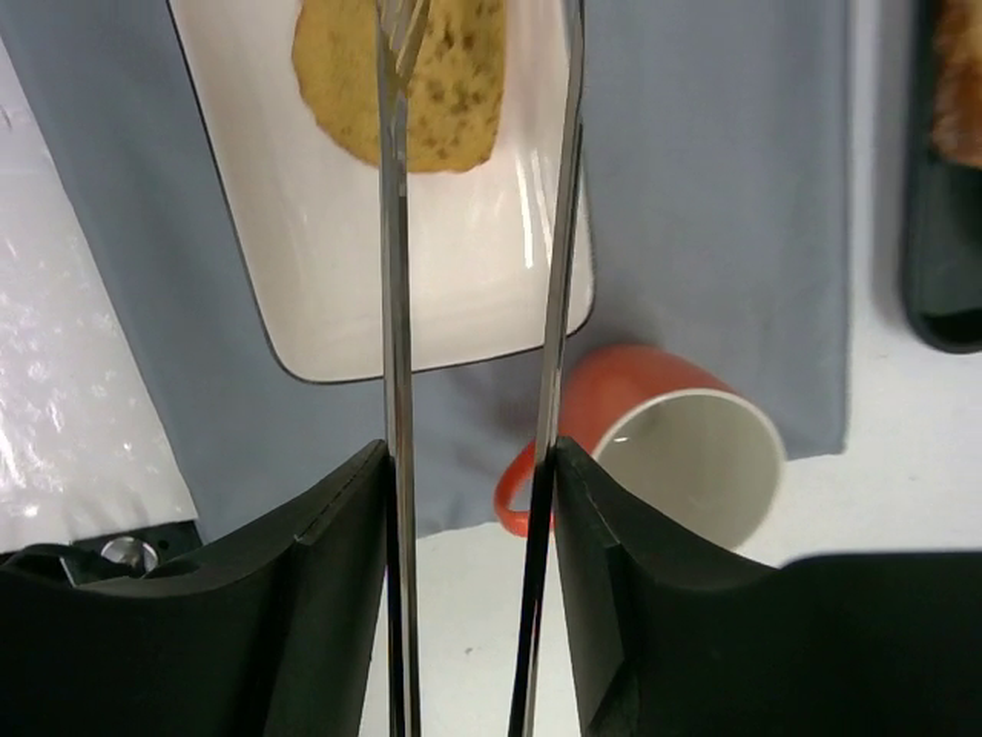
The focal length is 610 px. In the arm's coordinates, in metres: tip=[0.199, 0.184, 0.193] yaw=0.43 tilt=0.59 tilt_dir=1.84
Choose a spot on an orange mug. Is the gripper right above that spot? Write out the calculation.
Orange mug: at (663, 426)
Going straight down, the gripper lands at: (450, 322)
Error right in the picture ≈ 0.103 m
Error up in the picture ≈ -0.052 m
Picture right, in the arm's axes = (cos(yaw), sin(yaw)) = (cos(0.43), sin(0.43)) = (0.909, 0.417)
Picture up, in the arm's axes = (-sin(yaw), cos(yaw)) = (-0.417, 0.909)
Move = error right × picture right + error up × picture up = 0.103 × (0.909, 0.417) + (-0.052) × (-0.417, 0.909) = (0.115, -0.004) m
Target = tip + move = (0.199, 0.184) + (0.115, -0.004) = (0.314, 0.180) m
Length of the move = √(0.115² + (-0.004)²) = 0.115 m
Lined up (within 0.02 m)? 0.115 ≥ 0.02, so no
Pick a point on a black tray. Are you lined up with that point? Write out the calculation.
Black tray: at (942, 229)
Going straight down, the gripper lands at: (450, 322)
Error right in the picture ≈ 0.260 m
Error up in the picture ≈ 0.039 m
Picture right, in the arm's axes = (cos(yaw), sin(yaw)) = (cos(0.43), sin(0.43)) = (0.909, 0.417)
Picture up, in the arm's axes = (-sin(yaw), cos(yaw)) = (-0.417, 0.909)
Move = error right × picture right + error up × picture up = 0.260 × (0.909, 0.417) + 0.039 × (-0.417, 0.909) = (0.220, 0.144) m
Target = tip + move = (0.199, 0.184) + (0.220, 0.144) = (0.419, 0.328) m
Length of the move = √(0.220² + 0.144²) = 0.263 m
Lined up (within 0.02 m)? 0.263 ≥ 0.02, so no
